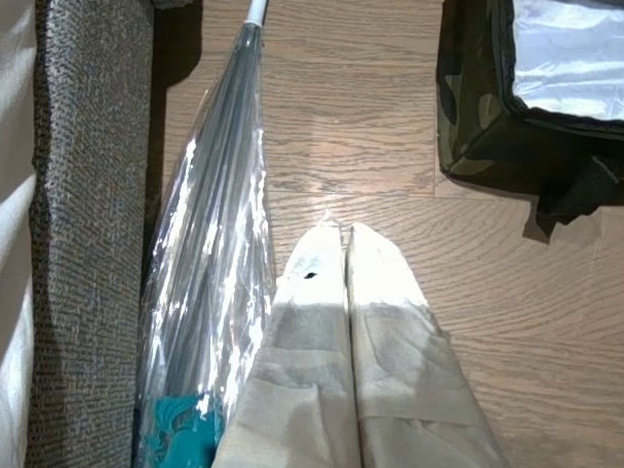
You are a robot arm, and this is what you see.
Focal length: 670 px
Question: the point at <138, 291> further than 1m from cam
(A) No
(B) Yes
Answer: A

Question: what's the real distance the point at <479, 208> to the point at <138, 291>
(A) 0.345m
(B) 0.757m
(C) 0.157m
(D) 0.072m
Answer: A

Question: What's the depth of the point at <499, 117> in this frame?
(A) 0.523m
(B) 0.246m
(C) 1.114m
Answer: A

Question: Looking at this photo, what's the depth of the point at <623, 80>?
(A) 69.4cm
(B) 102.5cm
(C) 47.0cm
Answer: A

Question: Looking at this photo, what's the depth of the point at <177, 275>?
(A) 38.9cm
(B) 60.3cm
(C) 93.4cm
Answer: B

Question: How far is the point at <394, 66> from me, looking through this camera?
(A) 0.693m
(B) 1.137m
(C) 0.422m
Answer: A

